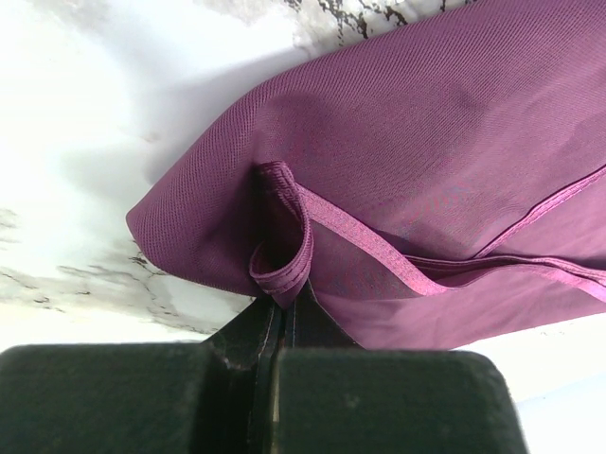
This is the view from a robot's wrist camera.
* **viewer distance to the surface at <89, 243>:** 110 mm
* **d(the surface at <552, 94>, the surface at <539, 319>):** 181 mm
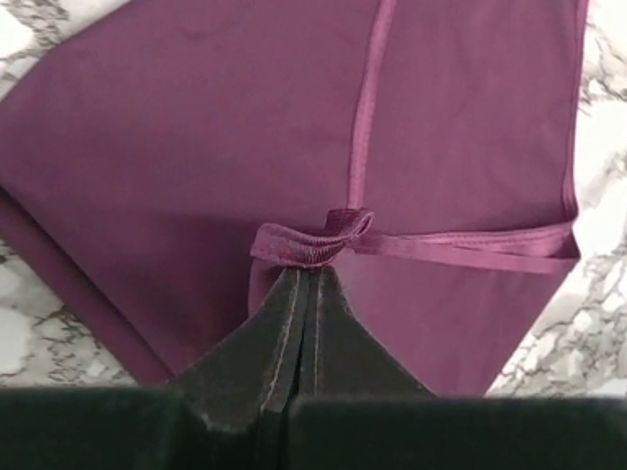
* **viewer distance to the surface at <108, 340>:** 209 mm
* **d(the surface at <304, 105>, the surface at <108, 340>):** 113 mm
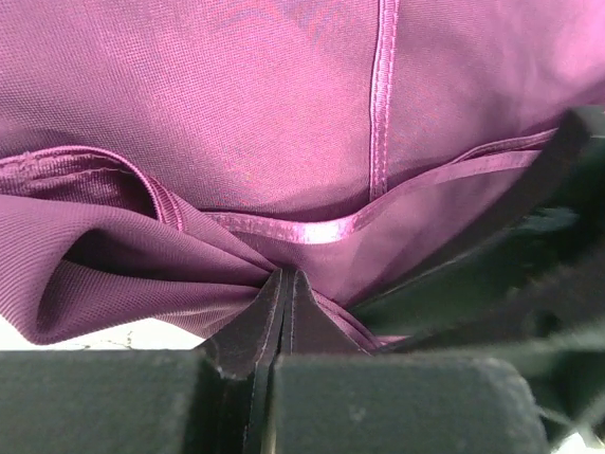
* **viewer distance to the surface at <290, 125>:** 136 mm
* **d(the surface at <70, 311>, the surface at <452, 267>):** 126 mm
